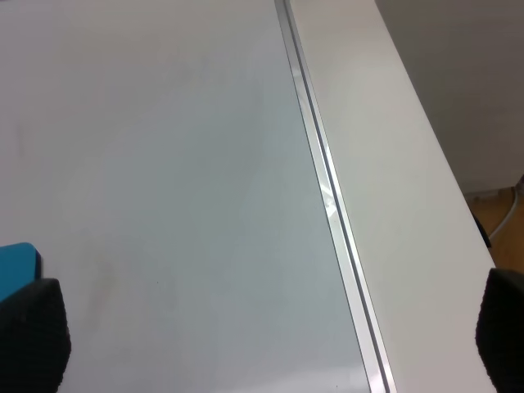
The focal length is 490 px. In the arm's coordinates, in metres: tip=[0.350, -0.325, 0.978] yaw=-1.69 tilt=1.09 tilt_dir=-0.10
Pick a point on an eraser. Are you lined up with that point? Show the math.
Eraser: at (16, 260)
Going straight down, the gripper lands: below the picture
Error right in the picture ≈ -0.212 m
Error up in the picture ≈ 0.172 m
Picture right, in the arm's axes = (cos(yaw), sin(yaw)) = (cos(-1.69), sin(-1.69)) = (-0.119, -0.993)
Picture up, in the arm's axes = (-sin(yaw), cos(yaw)) = (0.993, -0.119)
Move = error right · picture right + error up · picture up = -0.212 · (-0.119, -0.993) + 0.172 · (0.993, -0.119) = (0.196, 0.190) m
Target = tip + move = (0.350, -0.325) + (0.196, 0.190) = (0.546, -0.135) m
Distance to move = √(0.196² + 0.190²) = 0.273 m
Lined up (within 0.02 m)? 0.273 ≥ 0.02, so no
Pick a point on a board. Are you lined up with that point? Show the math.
Board: at (164, 164)
Going straight down, the gripper lands: below the picture
Error right in the picture ≈ -0.103 m
Error up in the picture ≈ 0.280 m
Picture right, in the arm's axes = (cos(yaw), sin(yaw)) = (cos(-1.69), sin(-1.69)) = (-0.119, -0.993)
Picture up, in the arm's axes = (-sin(yaw), cos(yaw)) = (0.993, -0.119)
Move = error right · picture right + error up · picture up = -0.103 · (-0.119, -0.993) + 0.280 · (0.993, -0.119) = (0.290, 0.069) m
Target = tip + move = (0.350, -0.325) + (0.290, 0.069) = (0.640, -0.256) m
Distance to move = √(0.290² + 0.069²) = 0.298 m
Lined up (within 0.02 m)? 0.298 ≥ 0.02, so no
